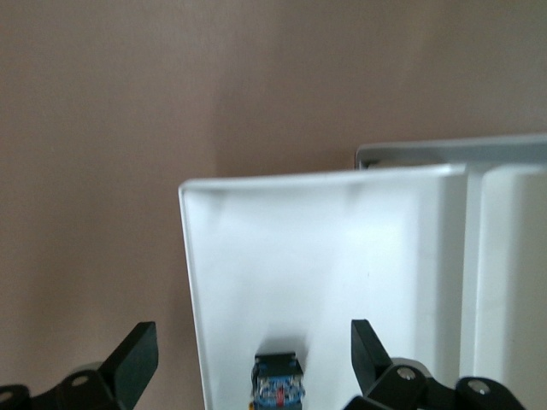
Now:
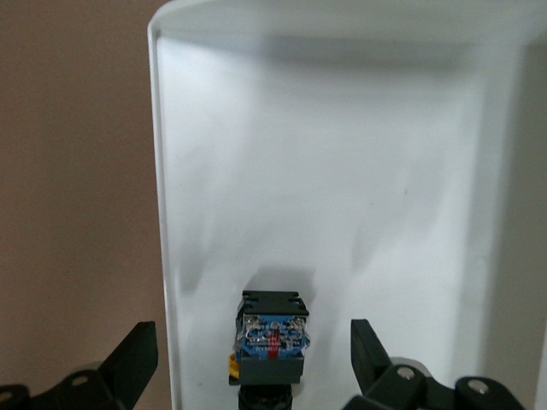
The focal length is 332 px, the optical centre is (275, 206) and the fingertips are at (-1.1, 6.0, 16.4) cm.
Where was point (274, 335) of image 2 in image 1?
[280, 390]
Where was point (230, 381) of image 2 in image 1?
out of view
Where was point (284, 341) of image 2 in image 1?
[287, 394]
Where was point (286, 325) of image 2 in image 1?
[288, 382]
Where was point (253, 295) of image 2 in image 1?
[263, 359]
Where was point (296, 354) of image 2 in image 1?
[296, 402]
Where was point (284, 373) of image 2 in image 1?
out of view
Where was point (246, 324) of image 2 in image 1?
[259, 383]
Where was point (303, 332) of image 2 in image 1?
[300, 386]
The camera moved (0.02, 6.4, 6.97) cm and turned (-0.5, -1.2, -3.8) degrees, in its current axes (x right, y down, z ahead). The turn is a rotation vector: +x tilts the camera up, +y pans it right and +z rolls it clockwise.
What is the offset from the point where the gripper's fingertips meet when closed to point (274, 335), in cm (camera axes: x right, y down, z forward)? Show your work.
Same point in image 1: (280, 390)
Lens distortion: small
Without the rotation = (280, 390) rotated by (0.5, 1.2, 3.8) degrees = (275, 386)
Shift in y = 386 - 335 = 51 px
Pixels from centre = 386 - 206 = 180 px
Depth = (focal length * move down - pixels from centre * move ahead) / shift = (332 * 6.4 - 180 * 6.97) / 51 = (2124.8 - 1254.6) / 51 = 870.2 / 51 = 17.1 cm
Right of the camera = (x - centre x) * depth / focal length = (274 - 275) * 17.1 / 332 = -0.1 cm
Down from the camera = (y - centre y) * depth / focal length = (335 - 206) * 17.1 / 332 = 6.6 cm
Offset = (right, down, depth) - fingertips = (-0.1, 6.6, 17.1) - (-1.1, 6.0, 16.4) = (1.0, 0.6, 0.7) cm
Would the fingertips close on that exact spot? maybe
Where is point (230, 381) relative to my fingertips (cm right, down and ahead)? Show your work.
Same point in image 1: out of view, so can't triangulate
Estimated depth: about 16.9 cm
Right of the camera = (x - centre x) * depth / focal length = (230 - 275) * 16.9 / 332 = -2.3 cm
Down from the camera = (y - centre y) * depth / focal length = (381 - 206) * 16.9 / 332 = 8.9 cm
Offset = (right, down, depth) - fingertips = (-2.3, 8.9, 16.9) - (-1.1, 6.0, 16.4) = (-1.2, 2.9, 0.5) cm
Would the fingertips close on that exact spot? no
